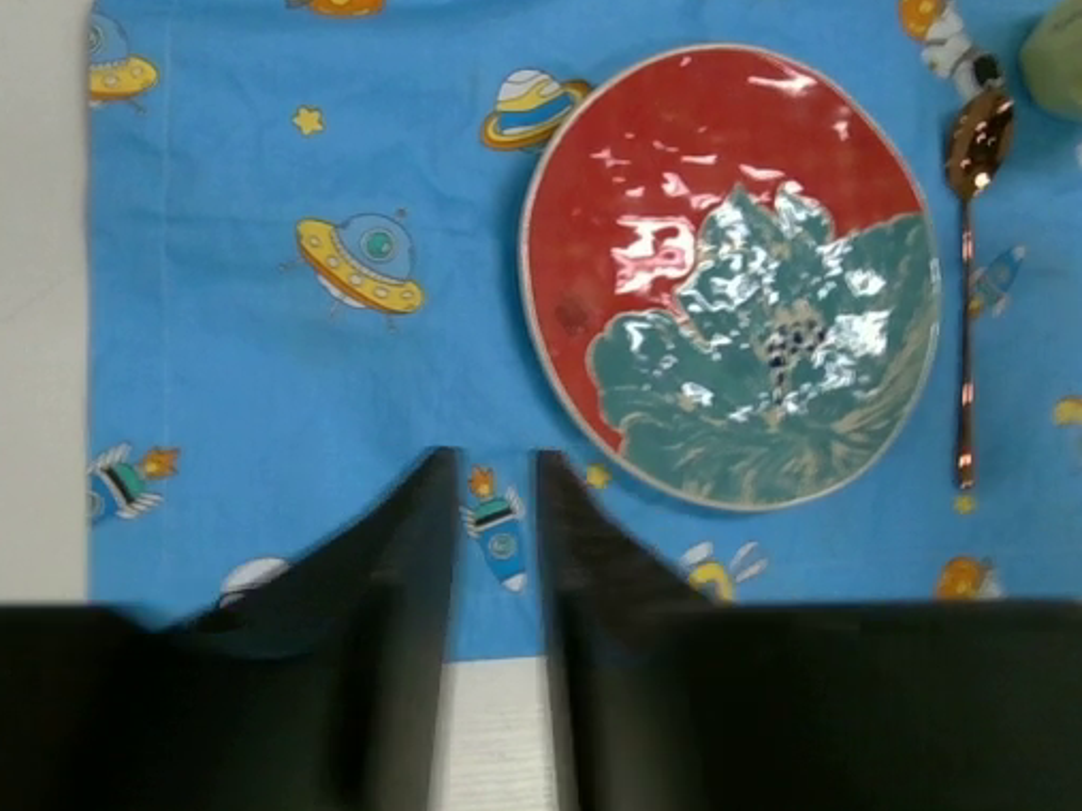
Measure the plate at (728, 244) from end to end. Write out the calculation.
True size ≈ 21.4 cm
Opposite edges: (674, 51), (787, 504)
Apparent size = sqrt((787 - 674)^2 + (504 - 51)^2) = 467 px
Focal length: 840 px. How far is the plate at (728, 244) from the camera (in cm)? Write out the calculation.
Distance = focal length * true size / apparent size = 840 * 21.4 / 467 = 38.5 cm
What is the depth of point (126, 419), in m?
0.323
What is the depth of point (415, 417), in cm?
35.1
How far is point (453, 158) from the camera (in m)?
0.361
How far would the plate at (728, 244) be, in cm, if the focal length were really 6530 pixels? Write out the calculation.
Distance = focal length * true size / apparent size = 6530 * 21.4 / 467 = 299.2 cm
